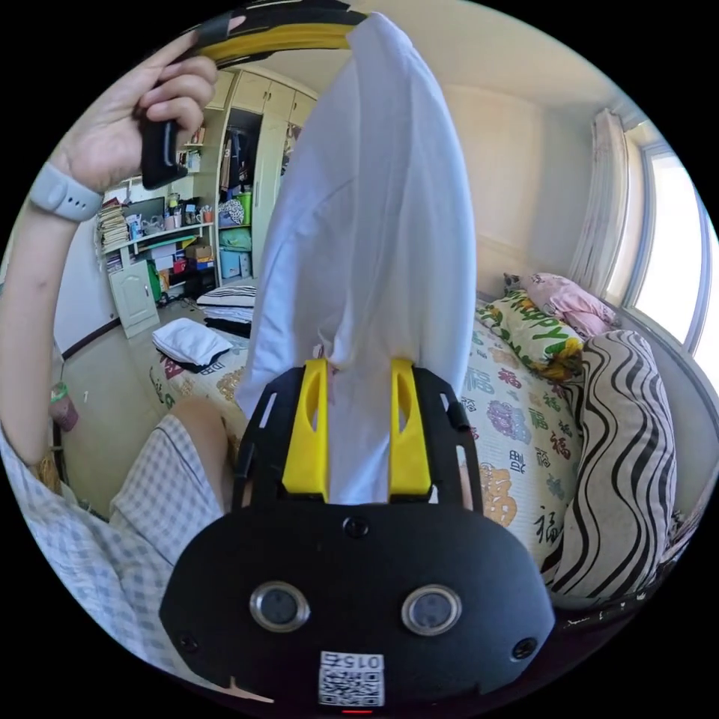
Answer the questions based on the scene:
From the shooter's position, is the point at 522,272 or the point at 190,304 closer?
the point at 522,272

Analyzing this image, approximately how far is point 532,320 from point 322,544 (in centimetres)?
137.8

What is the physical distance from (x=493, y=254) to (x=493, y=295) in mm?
401

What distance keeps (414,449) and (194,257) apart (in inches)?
96.62

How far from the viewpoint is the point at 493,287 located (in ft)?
5.505

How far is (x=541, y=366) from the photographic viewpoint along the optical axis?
78.2 cm

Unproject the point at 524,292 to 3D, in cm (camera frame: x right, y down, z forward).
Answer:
(123.7, -52.8, 121.8)

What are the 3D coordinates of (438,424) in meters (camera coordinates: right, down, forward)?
(0.032, 0.023, 0.077)

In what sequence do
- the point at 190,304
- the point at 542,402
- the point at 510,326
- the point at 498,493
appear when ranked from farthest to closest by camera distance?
the point at 190,304, the point at 510,326, the point at 542,402, the point at 498,493

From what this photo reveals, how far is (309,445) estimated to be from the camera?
0.071 m

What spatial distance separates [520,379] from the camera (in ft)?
2.482

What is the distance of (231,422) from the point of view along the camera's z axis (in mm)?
421

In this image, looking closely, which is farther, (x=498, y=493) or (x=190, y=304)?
(x=190, y=304)

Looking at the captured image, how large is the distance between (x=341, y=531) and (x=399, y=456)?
32 mm

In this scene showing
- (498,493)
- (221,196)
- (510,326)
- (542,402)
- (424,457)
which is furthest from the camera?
(221,196)

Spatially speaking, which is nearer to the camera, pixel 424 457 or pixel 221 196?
pixel 424 457

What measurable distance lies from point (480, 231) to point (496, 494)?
217.5 cm

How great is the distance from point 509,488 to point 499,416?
0.798 feet

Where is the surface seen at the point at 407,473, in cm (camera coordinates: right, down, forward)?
(1.6, 3.5, 6.2)

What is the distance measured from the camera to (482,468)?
41.3 cm

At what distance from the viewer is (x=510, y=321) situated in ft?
3.520

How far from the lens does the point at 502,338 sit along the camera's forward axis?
3.525 feet

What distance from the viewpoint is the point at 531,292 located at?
1.088 meters
